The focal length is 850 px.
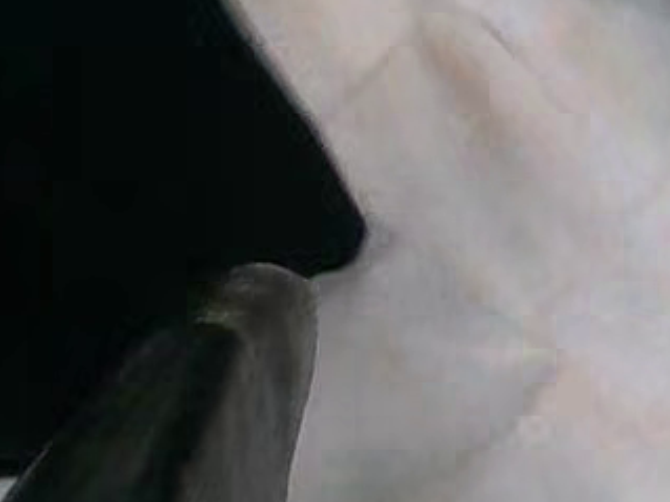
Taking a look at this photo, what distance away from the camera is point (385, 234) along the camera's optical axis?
2.469ft

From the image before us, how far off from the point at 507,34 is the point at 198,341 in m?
0.754

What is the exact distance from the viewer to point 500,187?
735 mm

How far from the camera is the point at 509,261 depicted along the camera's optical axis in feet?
2.342

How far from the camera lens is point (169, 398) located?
69mm

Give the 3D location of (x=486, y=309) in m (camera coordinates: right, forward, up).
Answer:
(0.129, 0.708, -0.050)

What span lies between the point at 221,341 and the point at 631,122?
71.1cm

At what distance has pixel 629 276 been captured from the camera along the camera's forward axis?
68.4cm

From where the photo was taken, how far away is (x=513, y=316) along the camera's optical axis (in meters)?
0.700

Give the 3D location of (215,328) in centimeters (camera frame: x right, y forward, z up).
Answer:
(-1.1, 7.8, -0.7)

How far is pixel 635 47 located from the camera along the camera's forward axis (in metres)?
0.744

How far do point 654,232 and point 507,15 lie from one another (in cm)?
25.2

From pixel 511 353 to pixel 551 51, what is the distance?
28.5 cm

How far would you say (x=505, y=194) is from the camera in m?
0.733

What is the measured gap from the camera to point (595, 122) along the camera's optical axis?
0.731 metres

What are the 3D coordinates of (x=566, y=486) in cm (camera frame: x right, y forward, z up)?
(18.2, 64.6, -18.6)

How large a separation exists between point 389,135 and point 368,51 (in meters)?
0.092
